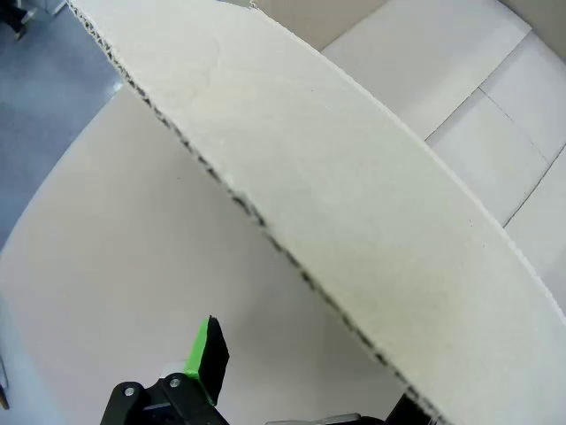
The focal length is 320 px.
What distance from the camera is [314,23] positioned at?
0.747 feet

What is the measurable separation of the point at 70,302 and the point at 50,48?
8.177 feet

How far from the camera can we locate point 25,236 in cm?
32.8

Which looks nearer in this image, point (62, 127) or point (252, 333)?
point (252, 333)

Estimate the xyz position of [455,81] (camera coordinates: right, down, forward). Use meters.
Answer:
(0.153, -0.119, 0.236)

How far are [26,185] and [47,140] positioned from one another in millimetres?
321

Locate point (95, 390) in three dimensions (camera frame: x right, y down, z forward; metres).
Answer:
(-0.209, 0.195, 0.279)

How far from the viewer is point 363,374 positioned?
8.94 inches

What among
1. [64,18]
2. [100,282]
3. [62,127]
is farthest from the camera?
[64,18]

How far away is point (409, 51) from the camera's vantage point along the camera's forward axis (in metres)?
0.248

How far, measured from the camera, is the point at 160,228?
27.9 centimetres

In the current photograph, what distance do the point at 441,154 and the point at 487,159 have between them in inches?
1.67

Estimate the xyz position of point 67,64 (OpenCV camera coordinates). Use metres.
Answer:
(-1.426, -1.016, 1.621)

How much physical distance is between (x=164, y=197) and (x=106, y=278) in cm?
10.7

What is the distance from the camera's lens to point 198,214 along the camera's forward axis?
0.273m

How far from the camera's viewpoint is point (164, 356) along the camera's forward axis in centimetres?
26.4

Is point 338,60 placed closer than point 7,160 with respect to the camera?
Yes

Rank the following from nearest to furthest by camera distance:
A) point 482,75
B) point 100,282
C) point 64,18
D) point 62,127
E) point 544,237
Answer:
point 544,237 → point 482,75 → point 100,282 → point 62,127 → point 64,18

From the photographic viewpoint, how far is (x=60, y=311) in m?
0.300

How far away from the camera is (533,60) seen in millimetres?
220

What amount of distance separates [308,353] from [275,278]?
0.067 m

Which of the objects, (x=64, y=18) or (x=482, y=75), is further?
(x=64, y=18)

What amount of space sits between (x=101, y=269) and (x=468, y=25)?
44.7cm
